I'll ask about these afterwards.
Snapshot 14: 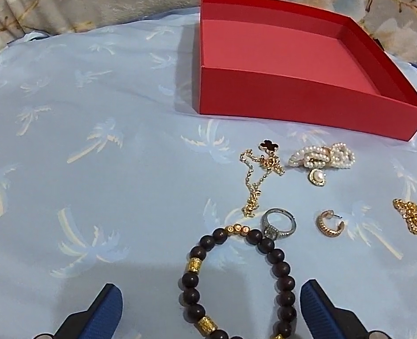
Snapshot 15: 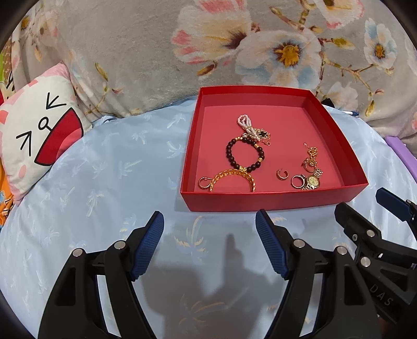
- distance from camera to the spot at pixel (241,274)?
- Approximately 131 mm.
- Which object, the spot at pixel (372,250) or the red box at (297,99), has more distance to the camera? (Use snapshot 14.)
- The red box at (297,99) is more distant.
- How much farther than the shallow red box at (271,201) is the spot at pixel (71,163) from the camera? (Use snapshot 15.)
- The spot at pixel (71,163) sits 130 mm further back.
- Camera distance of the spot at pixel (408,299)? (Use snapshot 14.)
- Depth: 117 mm.
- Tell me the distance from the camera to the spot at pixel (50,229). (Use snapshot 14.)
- Around 136 mm.
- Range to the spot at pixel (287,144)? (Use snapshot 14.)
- Close to 213 mm.
